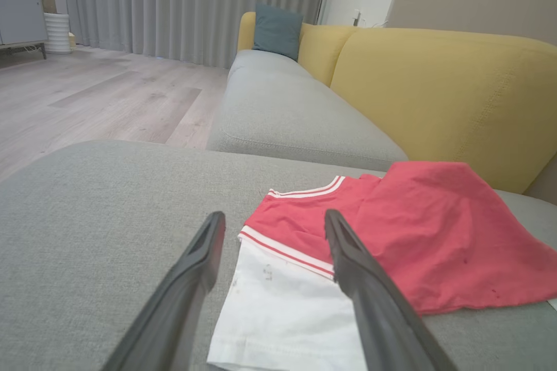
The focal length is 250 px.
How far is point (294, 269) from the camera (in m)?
0.223
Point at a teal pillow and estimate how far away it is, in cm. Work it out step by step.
Pixel: (276, 37)
Endpoints: (255, 26), (299, 37)
Size in the image = sqrt((299 - 255)^2 + (37 - 26)^2) = 45 px
Real size: about 43.1 cm
Distance = focal length * real size / size in the image = 250 * 43.1 / 45 = 239.4 cm
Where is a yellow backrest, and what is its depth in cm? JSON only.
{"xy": [476, 97], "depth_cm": 57.6}
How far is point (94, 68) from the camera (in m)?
2.194
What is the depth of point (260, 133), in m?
0.619
